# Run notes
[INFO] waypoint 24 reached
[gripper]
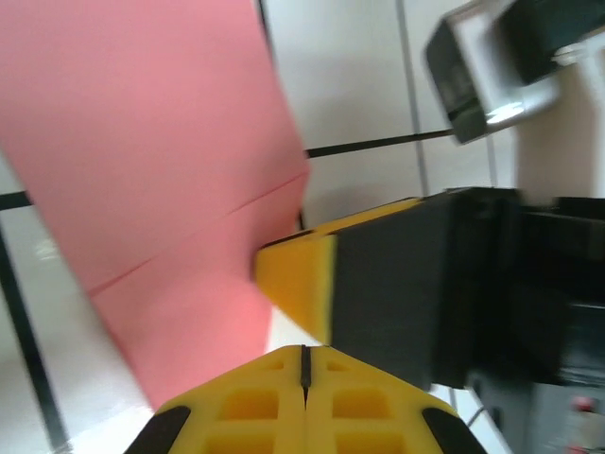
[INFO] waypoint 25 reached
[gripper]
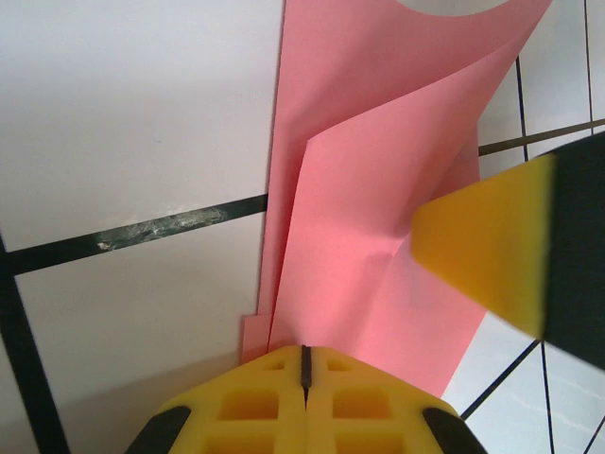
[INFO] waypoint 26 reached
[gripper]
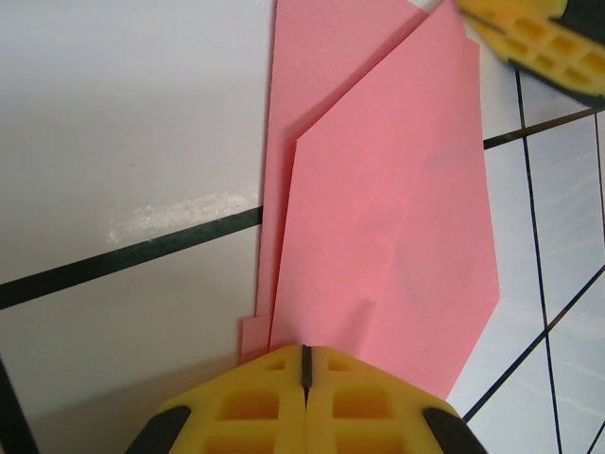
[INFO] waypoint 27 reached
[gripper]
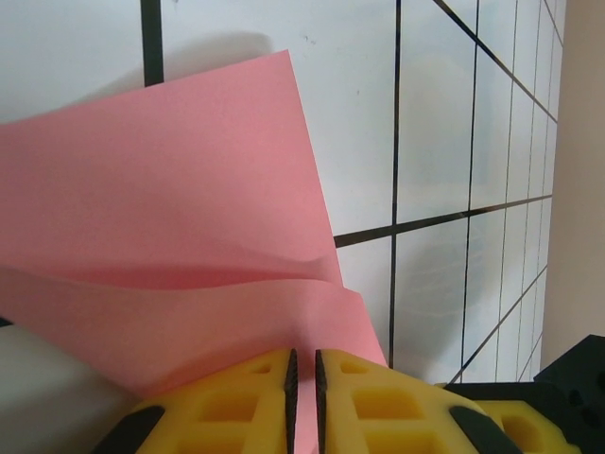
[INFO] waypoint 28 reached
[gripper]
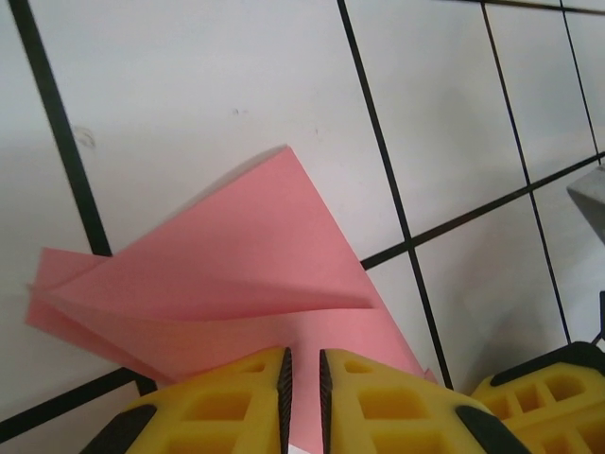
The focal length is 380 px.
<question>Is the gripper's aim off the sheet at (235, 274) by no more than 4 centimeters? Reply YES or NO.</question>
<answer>YES</answer>
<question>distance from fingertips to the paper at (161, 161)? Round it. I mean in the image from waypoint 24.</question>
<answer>The straight-line distance between the gripper tips and the paper at (161, 161) is 8 centimeters.</answer>
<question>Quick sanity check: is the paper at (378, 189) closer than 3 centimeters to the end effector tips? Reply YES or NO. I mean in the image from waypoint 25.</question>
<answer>NO</answer>
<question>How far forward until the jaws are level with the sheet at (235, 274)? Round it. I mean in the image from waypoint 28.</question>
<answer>The gripper's remaining advance to be level with the sheet at (235, 274) is 2 centimeters.</answer>
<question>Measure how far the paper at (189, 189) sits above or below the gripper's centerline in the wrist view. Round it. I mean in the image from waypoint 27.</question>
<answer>Aligning the fingers with the paper at (189, 189), as seen in the wrist camera, takes a vertical move of 5 centimeters up.</answer>
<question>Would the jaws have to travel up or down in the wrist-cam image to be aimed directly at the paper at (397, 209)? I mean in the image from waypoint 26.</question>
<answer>In image space, the end effector points at the paper at (397, 209) after moving up.</answer>
